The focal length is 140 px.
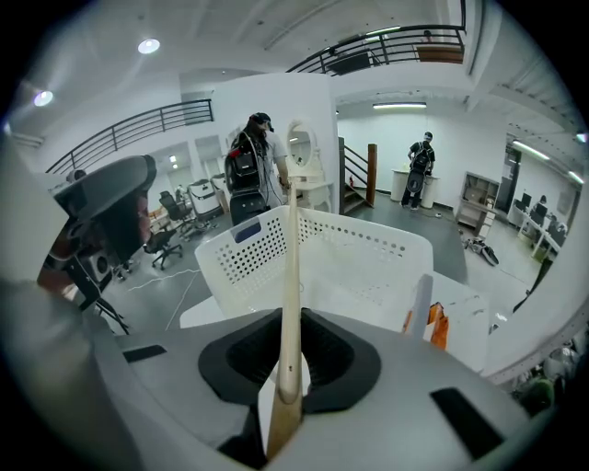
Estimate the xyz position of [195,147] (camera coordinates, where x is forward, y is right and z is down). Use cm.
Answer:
(305.8, -284.4, -264.6)

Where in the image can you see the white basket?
(354, 262)

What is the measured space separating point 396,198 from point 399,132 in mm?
1714

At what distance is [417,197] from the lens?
7.967 ft

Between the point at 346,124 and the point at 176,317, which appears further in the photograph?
the point at 346,124

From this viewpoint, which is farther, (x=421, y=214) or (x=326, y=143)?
(x=421, y=214)

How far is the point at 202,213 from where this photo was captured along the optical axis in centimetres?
309.3

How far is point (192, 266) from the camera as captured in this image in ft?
5.77

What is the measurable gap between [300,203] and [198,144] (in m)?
3.93

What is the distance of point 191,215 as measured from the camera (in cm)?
317.8

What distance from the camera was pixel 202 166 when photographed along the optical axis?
3.41 meters

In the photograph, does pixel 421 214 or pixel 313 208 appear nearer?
pixel 313 208

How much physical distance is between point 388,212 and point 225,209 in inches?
157.04

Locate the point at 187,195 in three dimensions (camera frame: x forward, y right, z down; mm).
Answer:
(3121, -2902, -1195)

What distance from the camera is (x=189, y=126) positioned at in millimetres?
2667

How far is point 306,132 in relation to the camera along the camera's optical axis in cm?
150.1

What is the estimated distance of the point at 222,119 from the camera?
2560 mm

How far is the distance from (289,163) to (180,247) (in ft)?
7.95
